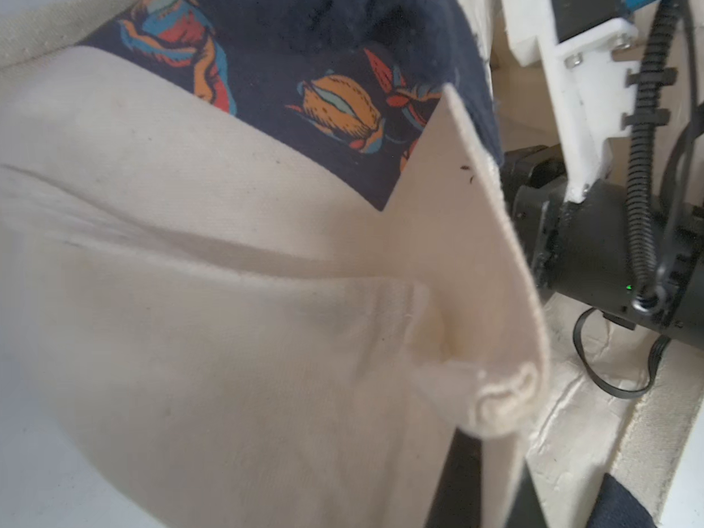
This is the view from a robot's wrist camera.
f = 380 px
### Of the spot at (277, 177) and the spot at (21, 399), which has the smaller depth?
the spot at (277, 177)

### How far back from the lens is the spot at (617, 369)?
roughly 17.9 centimetres

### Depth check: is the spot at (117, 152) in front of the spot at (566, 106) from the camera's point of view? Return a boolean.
false

